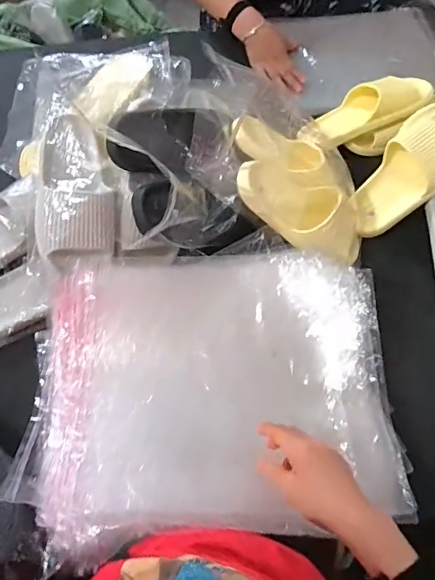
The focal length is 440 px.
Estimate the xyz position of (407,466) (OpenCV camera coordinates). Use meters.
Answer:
(0.221, 0.201, 0.560)

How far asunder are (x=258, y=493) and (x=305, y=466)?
9.6 cm

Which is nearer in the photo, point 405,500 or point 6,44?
point 405,500

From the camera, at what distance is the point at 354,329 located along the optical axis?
1.927ft

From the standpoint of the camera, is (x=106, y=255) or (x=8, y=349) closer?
(x=106, y=255)

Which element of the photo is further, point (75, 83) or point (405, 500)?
point (75, 83)

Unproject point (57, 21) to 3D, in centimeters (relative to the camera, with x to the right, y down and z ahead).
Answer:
(-46.5, -78.2, 115.2)

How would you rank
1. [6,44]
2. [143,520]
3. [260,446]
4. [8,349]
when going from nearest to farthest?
[143,520], [260,446], [8,349], [6,44]

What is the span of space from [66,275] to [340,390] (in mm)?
388

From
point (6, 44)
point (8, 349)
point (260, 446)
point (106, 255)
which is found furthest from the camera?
point (6, 44)

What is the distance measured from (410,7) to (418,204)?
24.92 inches

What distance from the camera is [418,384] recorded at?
0.683 meters

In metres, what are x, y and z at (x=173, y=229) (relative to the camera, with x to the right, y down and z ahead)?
(-0.060, -0.084, 0.583)

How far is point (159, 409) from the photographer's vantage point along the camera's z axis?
1.878 ft

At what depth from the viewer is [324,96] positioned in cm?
87.0

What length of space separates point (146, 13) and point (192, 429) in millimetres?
1350

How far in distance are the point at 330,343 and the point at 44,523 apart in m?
0.394

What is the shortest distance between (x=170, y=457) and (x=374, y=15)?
3.561ft

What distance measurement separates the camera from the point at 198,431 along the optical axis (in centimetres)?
57.2

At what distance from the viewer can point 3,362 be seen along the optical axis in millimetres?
733

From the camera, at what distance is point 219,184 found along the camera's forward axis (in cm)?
61.5

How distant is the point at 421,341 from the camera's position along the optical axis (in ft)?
2.272

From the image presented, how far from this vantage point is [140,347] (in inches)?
23.80
